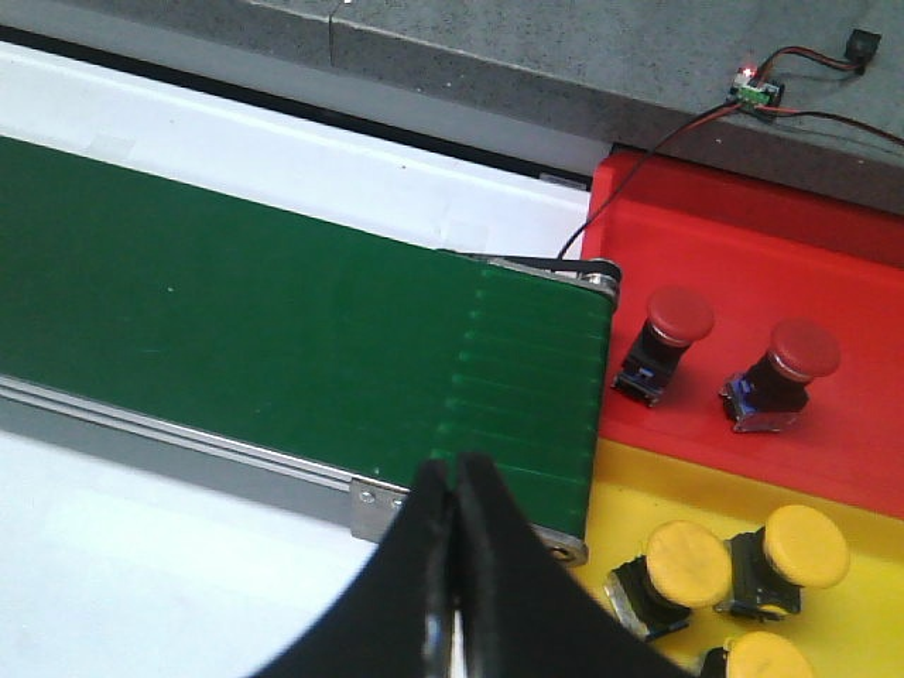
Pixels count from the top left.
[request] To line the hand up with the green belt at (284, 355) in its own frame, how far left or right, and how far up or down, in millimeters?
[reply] 88 millimeters to the left / 69 millimeters down
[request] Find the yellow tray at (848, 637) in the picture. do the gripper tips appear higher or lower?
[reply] higher
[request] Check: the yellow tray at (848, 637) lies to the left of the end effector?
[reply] no
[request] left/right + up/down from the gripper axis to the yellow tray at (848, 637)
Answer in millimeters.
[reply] 207 millimeters to the right / 214 millimeters down
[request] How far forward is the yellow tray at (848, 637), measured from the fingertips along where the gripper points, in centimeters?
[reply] roughly 19.2 centimeters
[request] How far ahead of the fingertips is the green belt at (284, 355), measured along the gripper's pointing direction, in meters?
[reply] roughly 0.228 meters
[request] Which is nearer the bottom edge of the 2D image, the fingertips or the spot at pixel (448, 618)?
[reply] the spot at pixel (448, 618)
